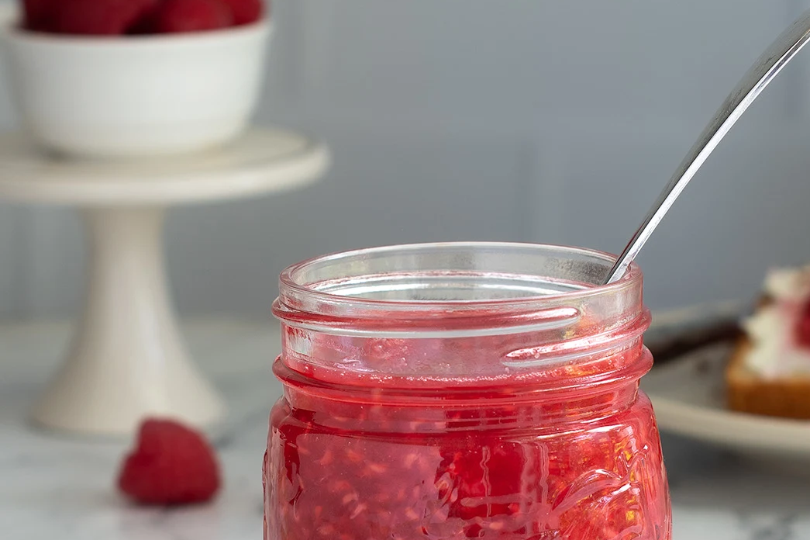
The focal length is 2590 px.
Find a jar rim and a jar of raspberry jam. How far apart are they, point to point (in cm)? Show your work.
Jar rim: at (458, 289), depth ~ 54.7 cm
Jar of raspberry jam: at (466, 493), depth ~ 49.6 cm
Offset in the image plane ~ 4.2 cm
Depth offset = 54.7 - 49.6 = 5.1 cm
Distance = sqrt(offset in the image plane**2 + depth offset**2) = sqrt(4.2**2 + 5.1**2) = 6.6 cm
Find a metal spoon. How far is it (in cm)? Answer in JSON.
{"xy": [735, 110], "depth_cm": 51.2}
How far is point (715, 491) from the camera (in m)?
0.796
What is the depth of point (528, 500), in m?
0.498
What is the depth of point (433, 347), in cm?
49.9
